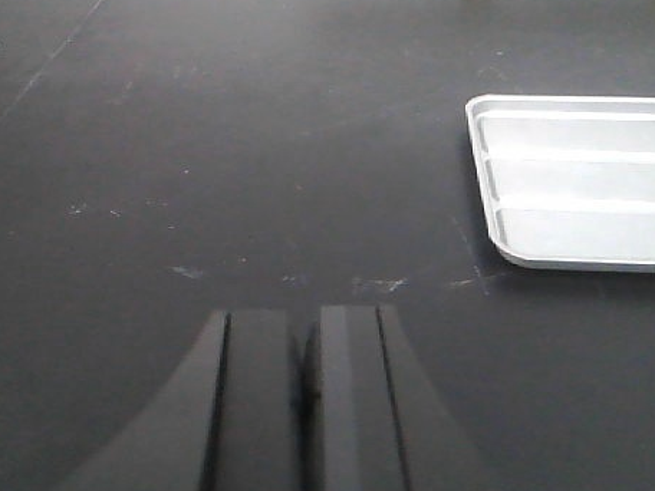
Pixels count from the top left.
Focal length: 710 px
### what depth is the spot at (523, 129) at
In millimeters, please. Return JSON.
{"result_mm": 407}

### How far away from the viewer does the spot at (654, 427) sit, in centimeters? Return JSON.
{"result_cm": 27}

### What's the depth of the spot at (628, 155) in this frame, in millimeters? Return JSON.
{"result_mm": 387}

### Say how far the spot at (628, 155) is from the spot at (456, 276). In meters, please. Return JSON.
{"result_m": 0.14}

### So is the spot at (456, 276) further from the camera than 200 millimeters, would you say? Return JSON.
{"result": true}

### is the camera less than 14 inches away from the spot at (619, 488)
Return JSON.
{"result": true}

